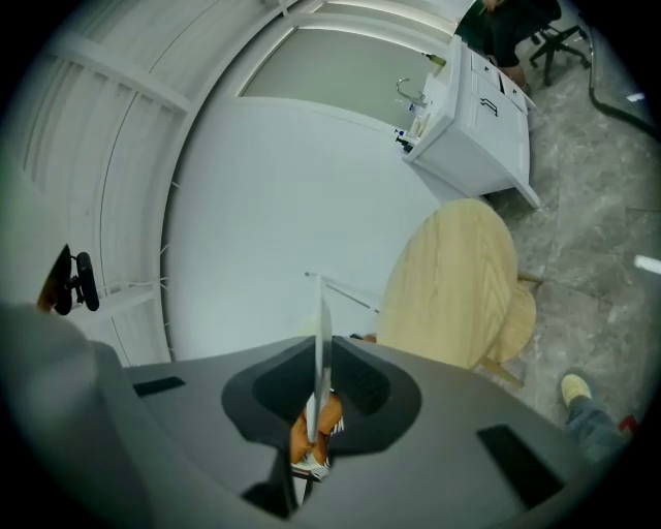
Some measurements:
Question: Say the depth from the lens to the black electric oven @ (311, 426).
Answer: I don't see any black electric oven in this image.

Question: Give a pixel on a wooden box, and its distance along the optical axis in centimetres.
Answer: There isn't a wooden box in this view.

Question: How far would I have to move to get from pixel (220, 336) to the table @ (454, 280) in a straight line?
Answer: 185.5 cm

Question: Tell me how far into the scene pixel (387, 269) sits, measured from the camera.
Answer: 102.2 cm

